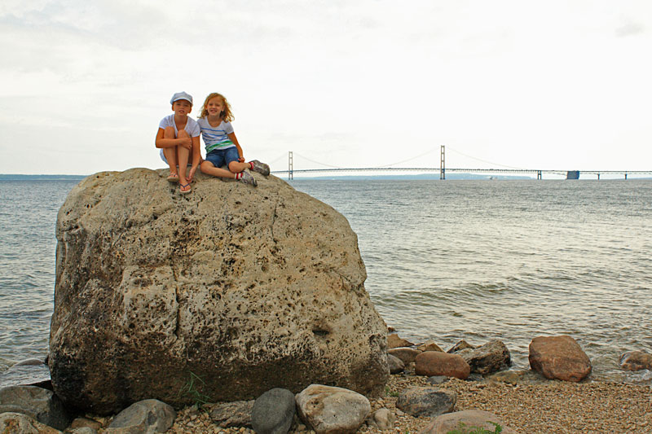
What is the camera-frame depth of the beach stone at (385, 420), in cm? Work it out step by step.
Edges: (373, 418), (395, 418)
True span parallel to the image plane ≈ 21.0 cm
Apparent span = 395 - 373 = 22 px
Focal length ≈ 510 px
Distance from the camera = focal length * true span / apparent span = 510 * 21.0 / 22 = 486.8 cm
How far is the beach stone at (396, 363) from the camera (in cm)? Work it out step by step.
Edges: (391, 354), (391, 374)
True span parallel to the image plane ≈ 26.1 cm
Apparent span = 374 - 354 = 20 px
Distance from the camera = focal length * true span / apparent span = 510 * 26.1 / 20 = 665.5 cm
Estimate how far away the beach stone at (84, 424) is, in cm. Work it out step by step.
Edges: (71, 422), (101, 424)
True span parallel to the image plane ≈ 29.0 cm
Apparent span = sqrt((101 - 71)^2 + (424 - 422)^2) = 30 px
Distance from the camera = focal length * true span / apparent span = 510 * 29.0 / 30 = 493.0 cm
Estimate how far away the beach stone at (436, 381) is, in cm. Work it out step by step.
Edges: (427, 381), (448, 378)
True span parallel to the image plane ≈ 26.7 cm
Apparent span = sqrt((448 - 427)^2 + (381 - 378)^2) = 21 px
Distance from the camera = focal length * true span / apparent span = 510 * 26.7 / 21 = 648.4 cm
